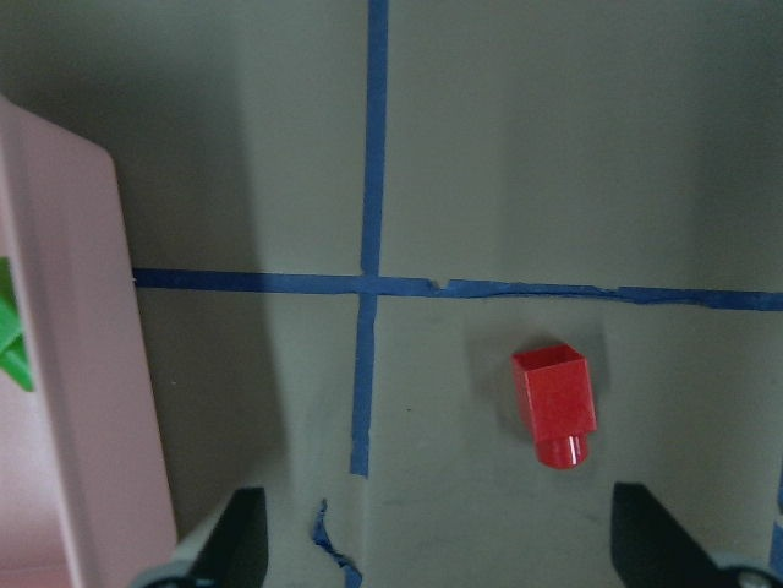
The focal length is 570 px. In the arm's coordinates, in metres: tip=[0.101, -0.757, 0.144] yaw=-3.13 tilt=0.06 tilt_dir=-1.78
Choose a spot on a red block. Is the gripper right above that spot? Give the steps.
Red block: at (551, 374)
Spot straight below the gripper: (413, 388)
Offset right in the image ~ 0.064 m
Offset up in the image ~ 0.012 m
Image right, in the arm's axes = (cos(yaw), sin(yaw)) = (cos(-3.13), sin(-3.13)) = (-1.000, -0.012)
Image up, in the arm's axes = (-sin(yaw), cos(yaw)) = (0.012, -1.000)
Move = offset right * image right + offset up * image up = 0.064 * (-1.000, -0.012) + 0.012 * (0.012, -1.000) = (-0.064, -0.013) m
Goal = tip + move = (0.101, -0.757) + (-0.064, -0.013) = (0.037, -0.770) m
Length of the move = sqrt((-0.064)**2 + (-0.013)**2) = 0.065 m
Lined up (within 0.02 m)? 0.065 >= 0.02, so no
